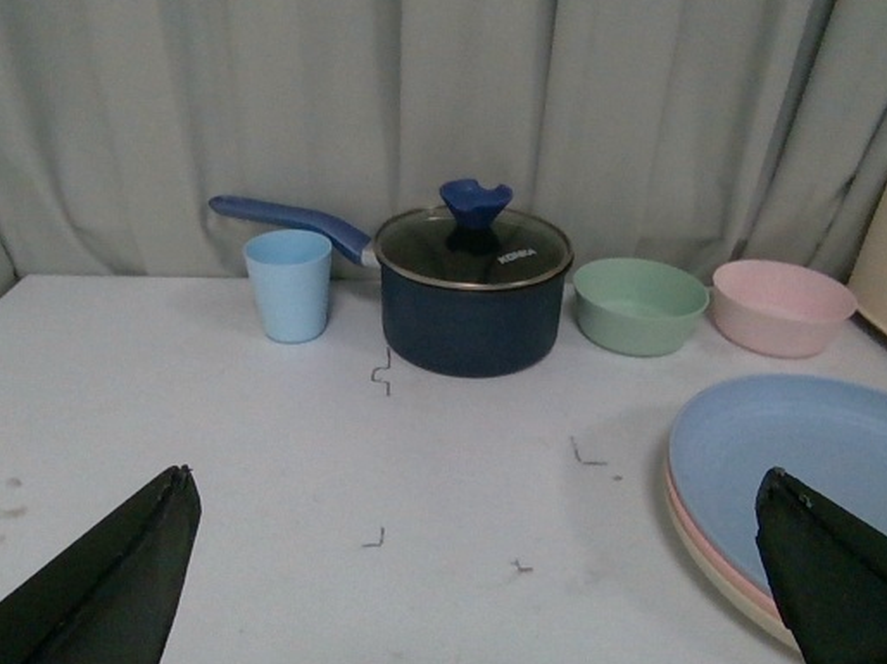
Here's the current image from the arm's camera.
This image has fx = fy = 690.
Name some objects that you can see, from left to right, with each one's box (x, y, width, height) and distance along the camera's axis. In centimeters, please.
dark blue saucepan: [209, 179, 364, 199]; 52.4 cm
light blue cup: [243, 229, 90, 114]; 57.4 cm
glass pot lid: [374, 179, 199, 111]; 57.0 cm
green bowl: [573, 259, 136, 98]; 66.5 cm
pink bowl: [711, 260, 147, 99]; 66.8 cm

